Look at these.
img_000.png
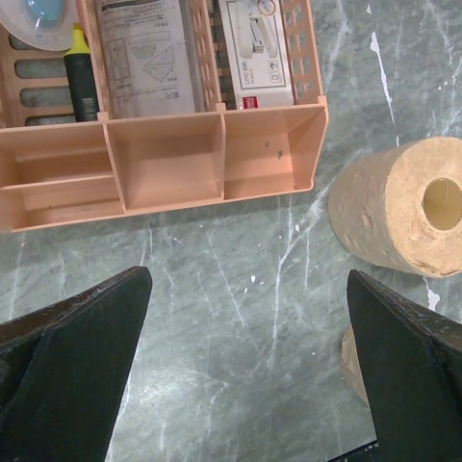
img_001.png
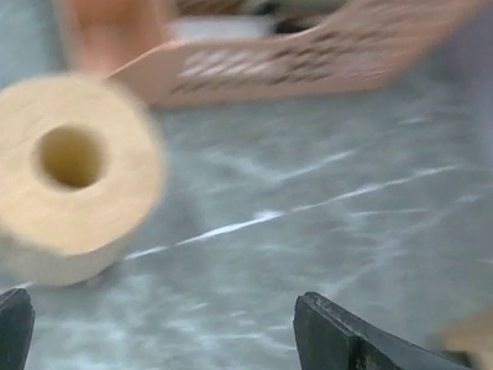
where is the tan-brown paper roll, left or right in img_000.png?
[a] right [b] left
[a] right
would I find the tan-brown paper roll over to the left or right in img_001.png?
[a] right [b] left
[b] left
